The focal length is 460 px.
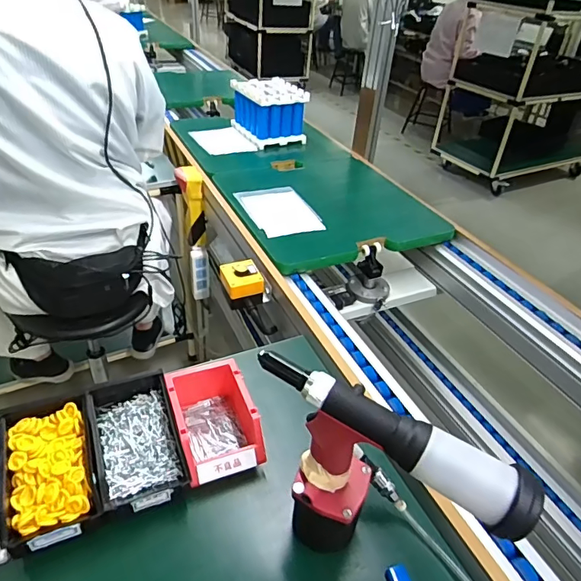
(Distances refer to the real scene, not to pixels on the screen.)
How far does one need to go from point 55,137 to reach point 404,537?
883mm

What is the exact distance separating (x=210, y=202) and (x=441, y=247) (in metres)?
0.62

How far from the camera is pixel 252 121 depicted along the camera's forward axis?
4.932 feet

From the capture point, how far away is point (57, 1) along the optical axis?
2.629 ft

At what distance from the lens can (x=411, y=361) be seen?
52.50 inches

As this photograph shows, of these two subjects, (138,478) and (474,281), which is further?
(474,281)

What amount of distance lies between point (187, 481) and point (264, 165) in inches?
44.39

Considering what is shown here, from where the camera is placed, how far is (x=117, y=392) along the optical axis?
67.9 cm

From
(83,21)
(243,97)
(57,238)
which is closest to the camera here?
(83,21)

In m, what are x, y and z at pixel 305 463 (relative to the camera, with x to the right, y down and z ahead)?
(0.017, 0.197, 0.528)

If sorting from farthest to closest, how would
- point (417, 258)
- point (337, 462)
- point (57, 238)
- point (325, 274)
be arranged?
1. point (325, 274)
2. point (417, 258)
3. point (57, 238)
4. point (337, 462)

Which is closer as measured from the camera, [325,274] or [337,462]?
[337,462]

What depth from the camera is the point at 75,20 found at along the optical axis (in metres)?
0.82

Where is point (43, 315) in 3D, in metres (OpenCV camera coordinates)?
(-0.562, 0.056, 1.058)

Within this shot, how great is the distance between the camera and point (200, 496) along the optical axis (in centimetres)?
60.4

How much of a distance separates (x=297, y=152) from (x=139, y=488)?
1205 millimetres

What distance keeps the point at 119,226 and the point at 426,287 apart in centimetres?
77.0

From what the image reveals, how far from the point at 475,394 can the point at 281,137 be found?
3.193 feet

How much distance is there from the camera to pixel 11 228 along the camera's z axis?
925mm

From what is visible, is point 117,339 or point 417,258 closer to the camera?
point 417,258

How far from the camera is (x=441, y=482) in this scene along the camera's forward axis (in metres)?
0.42

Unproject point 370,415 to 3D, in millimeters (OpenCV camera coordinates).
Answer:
(76, 120, 443)

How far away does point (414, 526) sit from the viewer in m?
0.58
